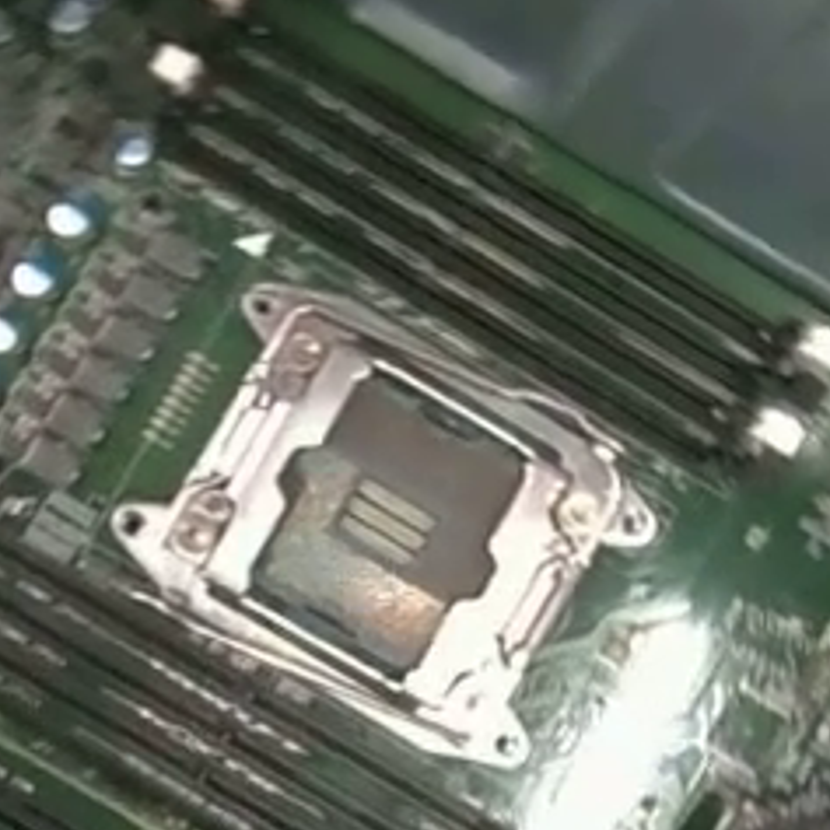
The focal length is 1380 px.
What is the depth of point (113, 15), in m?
0.306
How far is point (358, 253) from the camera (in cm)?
30.4
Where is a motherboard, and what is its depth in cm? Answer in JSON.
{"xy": [232, 537], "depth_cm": 29.7}
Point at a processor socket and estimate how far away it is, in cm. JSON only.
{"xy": [390, 520], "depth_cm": 30.4}
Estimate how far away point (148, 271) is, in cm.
30.4
